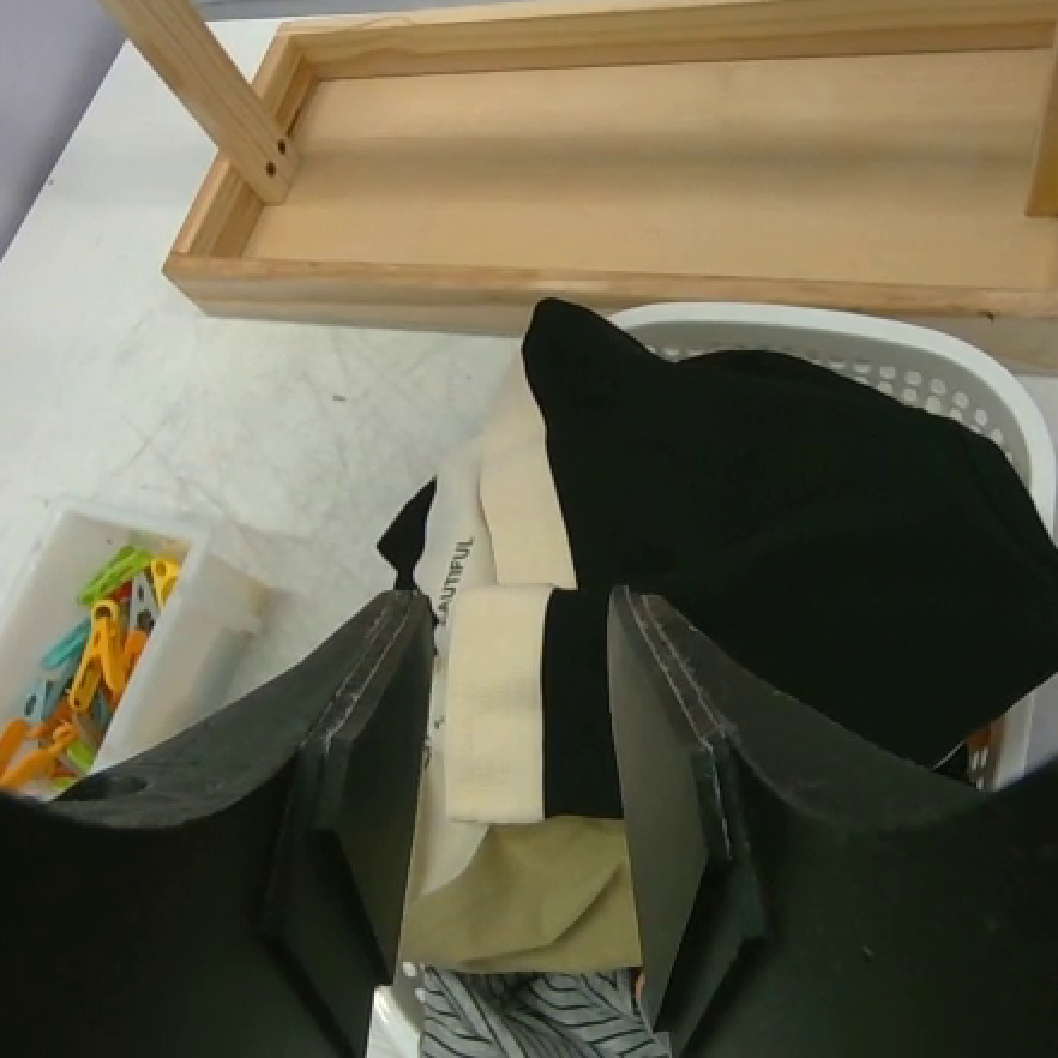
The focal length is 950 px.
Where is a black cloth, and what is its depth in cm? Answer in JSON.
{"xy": [843, 536], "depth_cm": 32.9}
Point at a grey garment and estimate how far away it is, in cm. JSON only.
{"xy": [481, 1016], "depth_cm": 34.1}
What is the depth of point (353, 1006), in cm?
9.6
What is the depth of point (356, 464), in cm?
59.5
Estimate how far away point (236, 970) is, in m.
0.063
